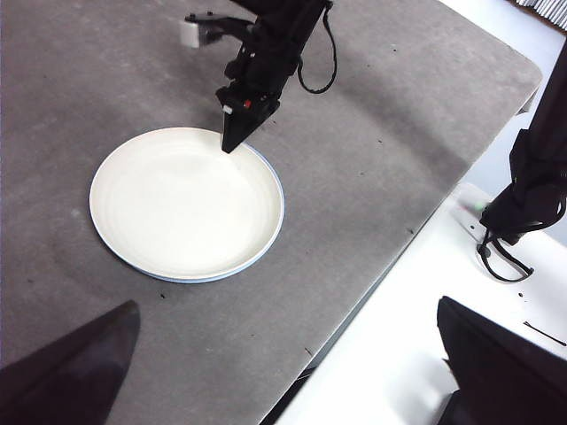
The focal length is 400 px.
Input: Is the gripper going to be short of the white platform located at (417, 336) even after moving 0.14 m in the direction it points? Return a boolean.
Output: true
Input: How much reach is still needed along the approach axis to get level with the white plate located at (182, 204)? Roughly is fine.
Output: about 0.34 m
Input: What is the vertical displacement of the white platform located at (417, 336) from the gripper axis in the tool frame? Roughly is fine.
Output: down by 0.22 m
Input: For alignment with the white platform located at (417, 336), is a left correction of the hand required? Return a boolean.
Output: false
